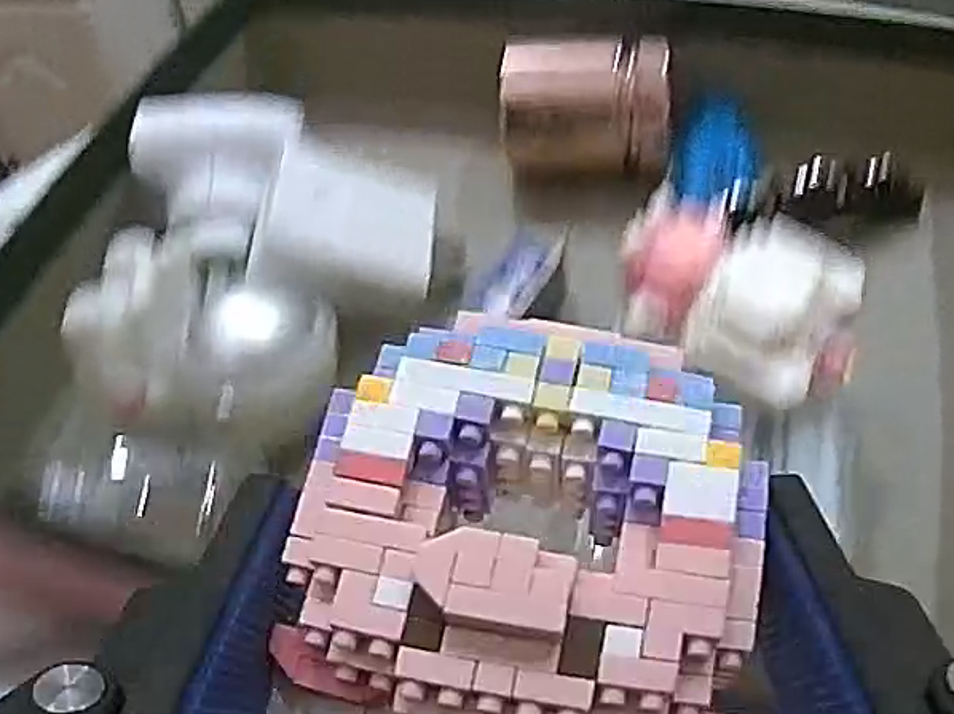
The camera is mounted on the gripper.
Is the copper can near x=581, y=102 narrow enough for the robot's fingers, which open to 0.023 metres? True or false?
false
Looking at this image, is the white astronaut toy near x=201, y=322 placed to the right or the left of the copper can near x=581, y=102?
left
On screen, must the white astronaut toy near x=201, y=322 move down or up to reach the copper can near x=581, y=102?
up
